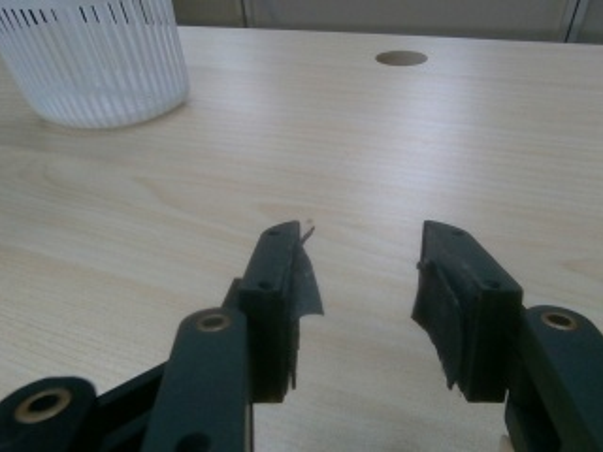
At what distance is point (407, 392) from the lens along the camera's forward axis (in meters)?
0.139

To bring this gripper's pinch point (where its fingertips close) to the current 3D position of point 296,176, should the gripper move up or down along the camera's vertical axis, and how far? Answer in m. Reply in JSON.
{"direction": "up", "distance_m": 0.037}

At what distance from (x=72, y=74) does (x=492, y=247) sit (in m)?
0.293

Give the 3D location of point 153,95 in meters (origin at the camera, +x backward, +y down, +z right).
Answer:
(-0.321, -0.101, -0.114)

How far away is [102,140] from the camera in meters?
0.307

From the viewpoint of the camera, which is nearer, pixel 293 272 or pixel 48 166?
pixel 293 272

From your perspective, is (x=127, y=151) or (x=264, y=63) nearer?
(x=127, y=151)

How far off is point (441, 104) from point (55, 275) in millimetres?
283

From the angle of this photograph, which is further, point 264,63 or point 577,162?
point 264,63

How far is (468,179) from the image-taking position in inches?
9.26

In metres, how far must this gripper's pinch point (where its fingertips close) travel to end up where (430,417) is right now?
0.065

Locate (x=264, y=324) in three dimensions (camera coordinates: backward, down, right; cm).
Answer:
(-7.5, 1.8, -0.7)

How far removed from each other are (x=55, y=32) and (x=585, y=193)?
1.119 feet

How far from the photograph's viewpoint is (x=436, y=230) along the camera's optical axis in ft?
0.309

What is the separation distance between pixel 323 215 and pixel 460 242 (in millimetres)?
133

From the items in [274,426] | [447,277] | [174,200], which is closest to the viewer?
[447,277]

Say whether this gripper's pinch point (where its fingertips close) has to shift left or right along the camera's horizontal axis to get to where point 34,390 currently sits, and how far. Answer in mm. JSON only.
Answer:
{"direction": "left", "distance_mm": 52}

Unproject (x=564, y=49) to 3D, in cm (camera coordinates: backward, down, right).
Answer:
(-40.0, -18.0, 26.8)

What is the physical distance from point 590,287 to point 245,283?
162mm

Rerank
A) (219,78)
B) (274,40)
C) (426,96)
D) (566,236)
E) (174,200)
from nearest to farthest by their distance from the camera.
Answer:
(566,236) → (174,200) → (426,96) → (219,78) → (274,40)

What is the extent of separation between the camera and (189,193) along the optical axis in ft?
0.804

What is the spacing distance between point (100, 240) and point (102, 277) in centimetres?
2.9

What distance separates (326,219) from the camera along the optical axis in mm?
217

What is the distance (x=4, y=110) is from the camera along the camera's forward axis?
0.366 metres

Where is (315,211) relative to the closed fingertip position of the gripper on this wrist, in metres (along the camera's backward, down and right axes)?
(-0.111, -0.014, -0.007)

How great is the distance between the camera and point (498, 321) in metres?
0.071

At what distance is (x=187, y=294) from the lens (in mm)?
183
